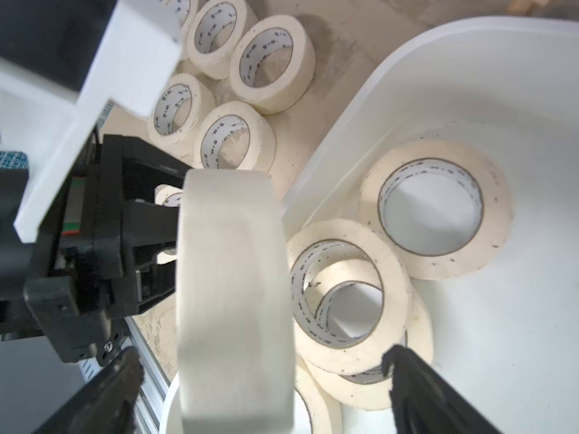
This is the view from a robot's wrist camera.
The art tape roll at pixel <449, 159> sits 9 in from the gripper's fingertips.
